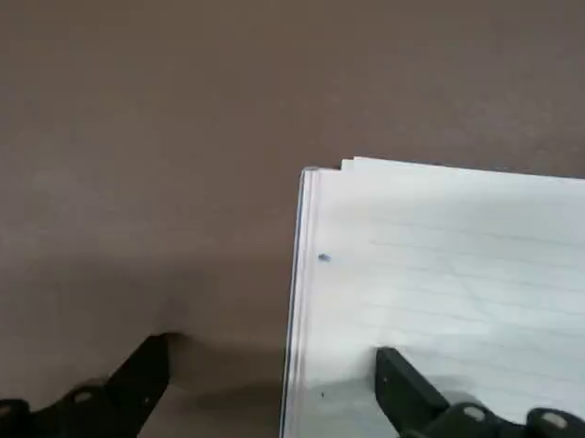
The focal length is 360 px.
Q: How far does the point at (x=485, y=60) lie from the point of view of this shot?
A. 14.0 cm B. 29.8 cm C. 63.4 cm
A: A
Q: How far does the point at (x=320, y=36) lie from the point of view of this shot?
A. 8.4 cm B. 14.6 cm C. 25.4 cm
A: B
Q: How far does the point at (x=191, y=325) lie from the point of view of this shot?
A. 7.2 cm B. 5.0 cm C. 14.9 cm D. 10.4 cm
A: C
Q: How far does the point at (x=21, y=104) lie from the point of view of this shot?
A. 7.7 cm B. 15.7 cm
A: B
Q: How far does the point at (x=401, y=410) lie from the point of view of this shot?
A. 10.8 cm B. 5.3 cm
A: A
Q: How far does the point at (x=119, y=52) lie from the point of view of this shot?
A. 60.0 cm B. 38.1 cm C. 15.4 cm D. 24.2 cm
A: C
